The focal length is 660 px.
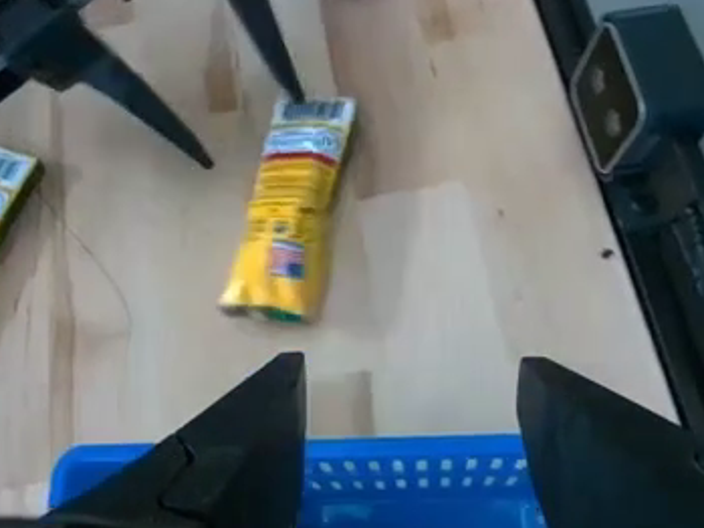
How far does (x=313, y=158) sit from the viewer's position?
253 millimetres

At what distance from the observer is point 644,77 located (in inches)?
8.38

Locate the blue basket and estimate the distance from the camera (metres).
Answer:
(366, 486), 0.212 metres

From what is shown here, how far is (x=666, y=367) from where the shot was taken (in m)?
0.231

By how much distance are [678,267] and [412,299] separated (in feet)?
0.321

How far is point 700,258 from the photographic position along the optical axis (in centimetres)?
21.4

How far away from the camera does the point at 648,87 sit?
21.1 cm

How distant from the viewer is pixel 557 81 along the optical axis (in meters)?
0.278

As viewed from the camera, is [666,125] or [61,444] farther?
[61,444]

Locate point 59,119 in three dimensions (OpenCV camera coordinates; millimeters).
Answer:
(-135, -67, 301)

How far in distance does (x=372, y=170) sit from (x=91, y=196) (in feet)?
0.402

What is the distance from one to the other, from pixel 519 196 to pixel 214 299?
0.420ft

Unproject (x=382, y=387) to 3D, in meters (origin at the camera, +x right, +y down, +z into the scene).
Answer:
(0.011, 0.046, 0.239)

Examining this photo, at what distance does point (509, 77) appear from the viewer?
0.282 meters

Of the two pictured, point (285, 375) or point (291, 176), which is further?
point (291, 176)

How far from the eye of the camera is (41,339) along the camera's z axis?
26.1 cm

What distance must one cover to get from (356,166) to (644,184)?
0.112 meters

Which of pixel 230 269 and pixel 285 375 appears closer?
pixel 285 375
